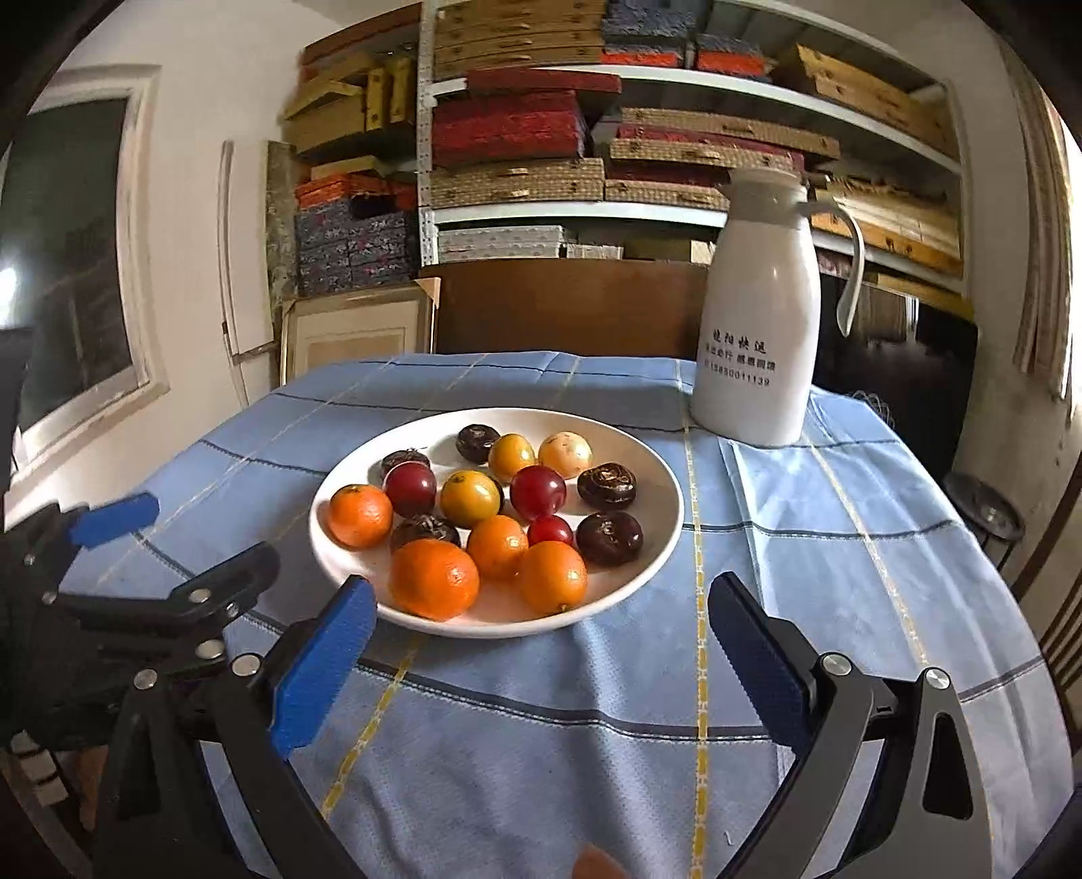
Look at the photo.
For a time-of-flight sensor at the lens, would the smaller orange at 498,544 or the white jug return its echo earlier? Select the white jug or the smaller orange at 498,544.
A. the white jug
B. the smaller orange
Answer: B.
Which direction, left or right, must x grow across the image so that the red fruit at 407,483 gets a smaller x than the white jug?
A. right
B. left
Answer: A.
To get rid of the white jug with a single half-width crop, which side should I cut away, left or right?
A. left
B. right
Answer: B.
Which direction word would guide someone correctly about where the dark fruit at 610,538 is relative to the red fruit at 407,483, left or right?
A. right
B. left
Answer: A.
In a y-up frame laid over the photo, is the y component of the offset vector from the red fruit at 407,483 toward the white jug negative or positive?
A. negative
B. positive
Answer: B.
